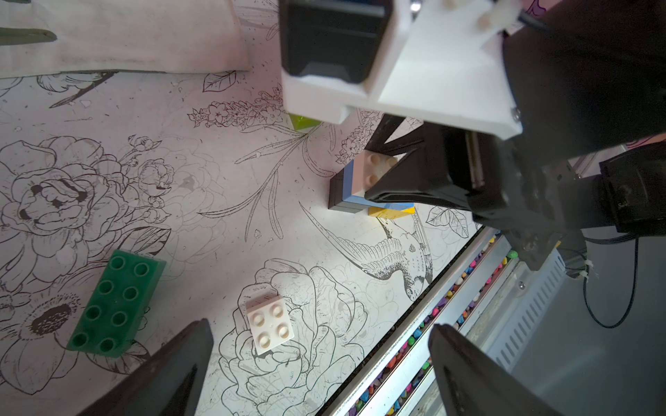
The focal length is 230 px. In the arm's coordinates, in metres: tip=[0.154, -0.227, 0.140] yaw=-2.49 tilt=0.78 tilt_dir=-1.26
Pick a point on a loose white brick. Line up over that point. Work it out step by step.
Loose white brick: at (270, 323)
Spot straight below the gripper: (281, 302)
Error right in the image ~ -0.007 m
Error up in the image ~ -0.015 m
Image right, in the arm's axes = (cos(yaw), sin(yaw)) = (cos(-2.49), sin(-2.49)) = (-0.795, -0.606)
Image up, in the arm's axes = (-sin(yaw), cos(yaw)) = (0.606, -0.795)
Move = error right * image right + error up * image up = -0.007 * (-0.795, -0.606) + (-0.015) * (0.606, -0.795) = (-0.004, 0.016) m
New position = tip + move = (0.154, -0.227) + (-0.004, 0.016) = (0.150, -0.211) m
Distance to move = sqrt((-0.004)**2 + 0.016**2) = 0.016 m
Lined up to begin with (within 0.02 m)? 0.016 < 0.02, so yes
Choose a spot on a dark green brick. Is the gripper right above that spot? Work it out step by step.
Dark green brick: at (115, 303)
Spot straight below the gripper: (281, 302)
Error right in the image ~ -0.115 m
Error up in the image ~ 0.004 m
Image right, in the arm's axes = (cos(yaw), sin(yaw)) = (cos(-2.49), sin(-2.49)) = (-0.795, -0.606)
Image up, in the arm's axes = (-sin(yaw), cos(yaw)) = (0.606, -0.795)
Move = error right * image right + error up * image up = -0.115 * (-0.795, -0.606) + 0.004 * (0.606, -0.795) = (0.094, 0.067) m
New position = tip + move = (0.154, -0.227) + (0.094, 0.067) = (0.248, -0.160) m
Distance to move = sqrt(0.094**2 + 0.067**2) = 0.115 m
Lined up (within 0.02 m)? 0.115 >= 0.02, so no
